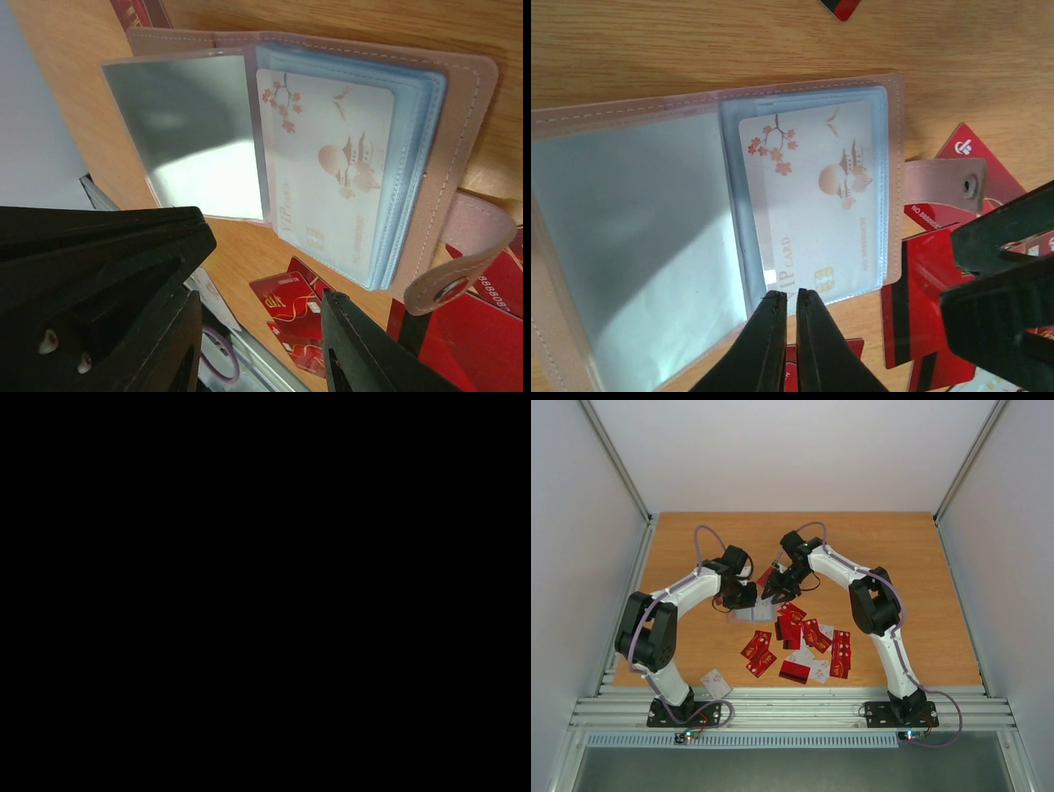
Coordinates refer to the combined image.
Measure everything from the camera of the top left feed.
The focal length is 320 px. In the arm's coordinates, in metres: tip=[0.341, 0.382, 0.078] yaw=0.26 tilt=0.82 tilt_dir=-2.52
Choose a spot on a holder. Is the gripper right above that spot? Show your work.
Holder: pixel (467, 106)
Where the gripper would land: (360, 216)
Gap right in the image ≈ 0.017 m
Gap up in the image ≈ 0.048 m
Image right, in the arm's axes = (cos(yaw), sin(yaw)) = (cos(0.26), sin(0.26)) = (0.966, 0.257)
Image up, in the arm's axes = (-sin(yaw), cos(yaw)) = (-0.257, 0.966)
Move = gap right × image right + gap up × image up = 0.017 × (0.966, 0.257) + 0.048 × (-0.257, 0.966) = (0.004, 0.051) m
Goal = tip + move = (0.341, 0.382) + (0.004, 0.051) = (0.345, 0.433) m
Length of the move = √(0.004² + 0.051²) = 0.051 m
Lined up (within 0.02 m)? 0.051 ≥ 0.02, so no
